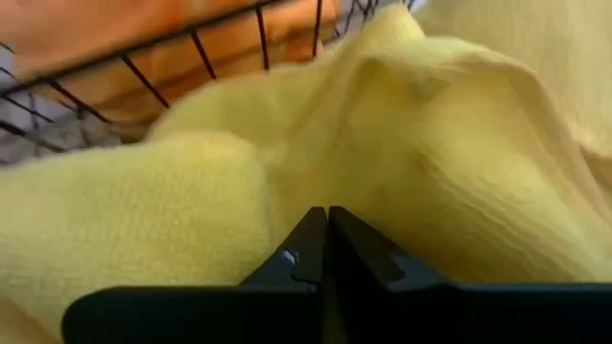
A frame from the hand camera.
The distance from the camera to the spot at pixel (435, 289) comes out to 4.0 cm.
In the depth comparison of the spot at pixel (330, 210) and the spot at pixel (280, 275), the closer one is the spot at pixel (280, 275).
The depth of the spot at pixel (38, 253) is 7.3 cm.
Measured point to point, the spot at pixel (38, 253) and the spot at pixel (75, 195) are 1.6 cm apart.
